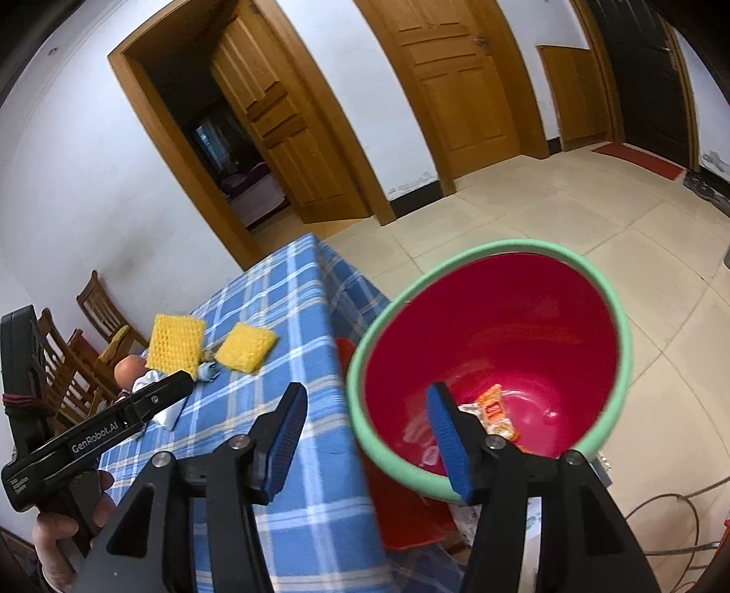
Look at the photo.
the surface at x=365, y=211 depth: 1863 mm
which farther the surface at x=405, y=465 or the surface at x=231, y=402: the surface at x=231, y=402
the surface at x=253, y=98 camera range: 1542 mm
